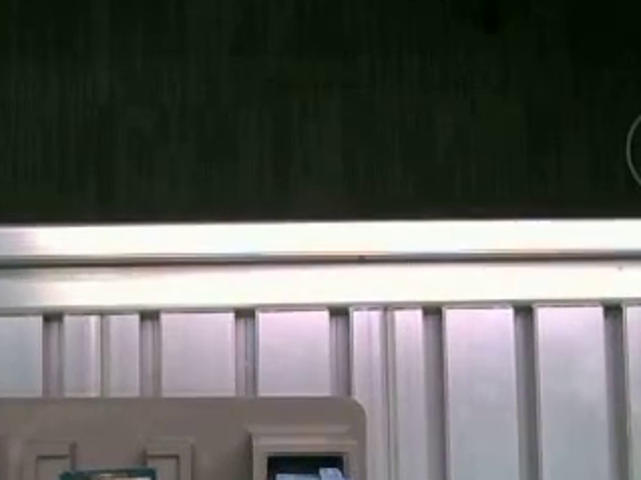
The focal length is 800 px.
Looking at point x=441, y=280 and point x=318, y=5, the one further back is point x=318, y=5.
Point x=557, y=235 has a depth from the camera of 0.348 metres.
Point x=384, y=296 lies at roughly 0.339 metres from the camera.
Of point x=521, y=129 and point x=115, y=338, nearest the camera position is point x=115, y=338.
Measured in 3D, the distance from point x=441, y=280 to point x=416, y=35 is 0.952 metres.
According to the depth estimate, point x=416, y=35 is 1.232 metres from the camera.
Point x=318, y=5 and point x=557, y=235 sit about 0.948 metres from each other.
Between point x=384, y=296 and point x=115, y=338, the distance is 0.114 metres.
